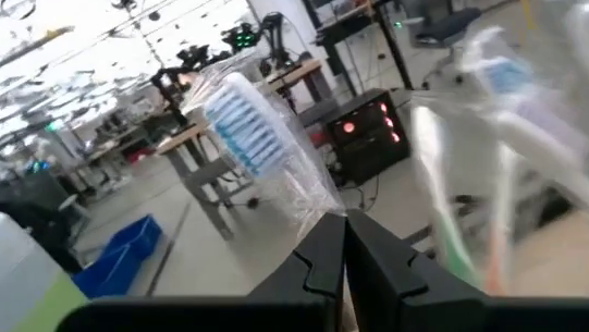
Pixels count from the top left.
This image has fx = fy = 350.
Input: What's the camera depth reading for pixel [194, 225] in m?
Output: About 3.19 metres
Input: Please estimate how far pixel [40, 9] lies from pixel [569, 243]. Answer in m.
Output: About 4.62 metres
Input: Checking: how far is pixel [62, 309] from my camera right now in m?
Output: About 0.12 metres
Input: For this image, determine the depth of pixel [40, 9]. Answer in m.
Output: About 3.59 metres
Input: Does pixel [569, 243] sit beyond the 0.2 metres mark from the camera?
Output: Yep
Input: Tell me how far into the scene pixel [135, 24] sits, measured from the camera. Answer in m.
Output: About 3.55 metres
